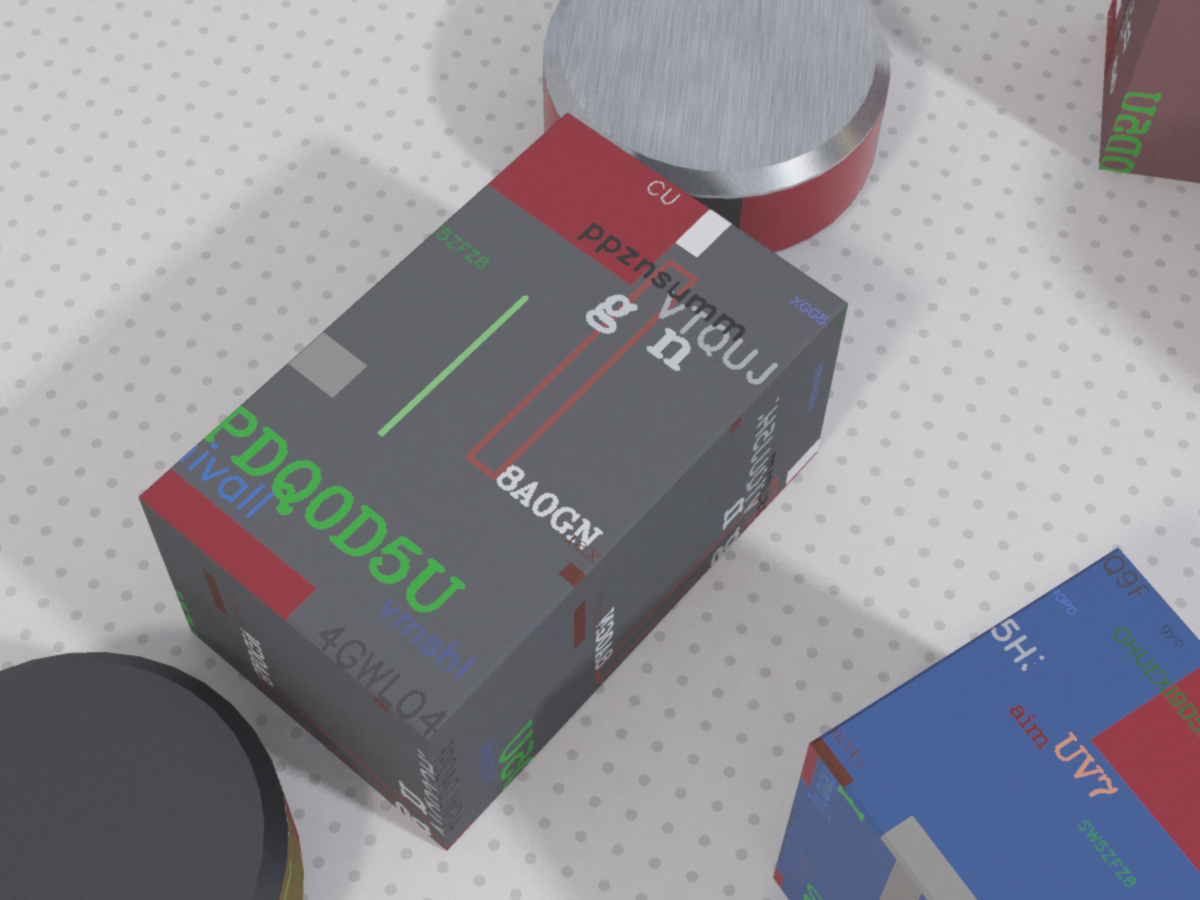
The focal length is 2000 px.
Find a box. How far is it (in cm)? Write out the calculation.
Pixel: (499, 471)
Edge pixels: (270, 698), (719, 215)
Apparent size = sqrt((719 - 270)^2 + (698 - 215)^2) = 659 px
Actual size: about 14.0 cm
Distance from the camera = focal length * actual size / apparent size = 2000 * 14.0 / 659 = 42.5 cm
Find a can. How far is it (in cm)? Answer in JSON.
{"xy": [731, 100], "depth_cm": 47.6}
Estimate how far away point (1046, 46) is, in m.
0.531
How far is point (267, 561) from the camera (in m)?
0.381
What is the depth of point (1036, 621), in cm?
36.2
